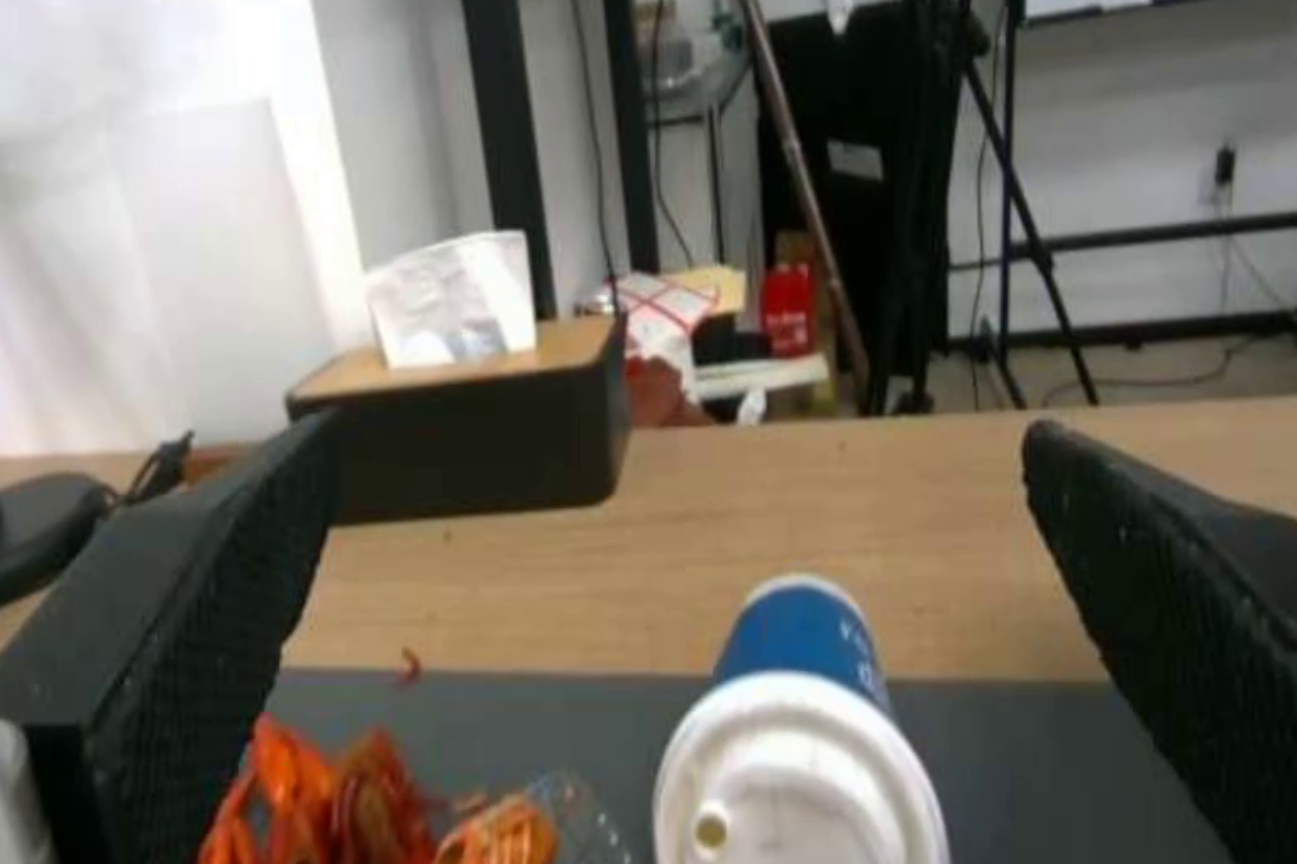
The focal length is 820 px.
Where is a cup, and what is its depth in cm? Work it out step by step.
Pixel: (801, 788)
Edge pixels: (657, 769), (927, 769)
Apparent size = 927 - 657 = 270 px
True size ≈ 8.1 cm
Depth = focal length · true size / apparent size = 820 · 8.1 / 270 = 24.6 cm
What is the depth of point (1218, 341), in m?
2.362
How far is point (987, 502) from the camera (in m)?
0.493
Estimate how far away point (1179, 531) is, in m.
0.090
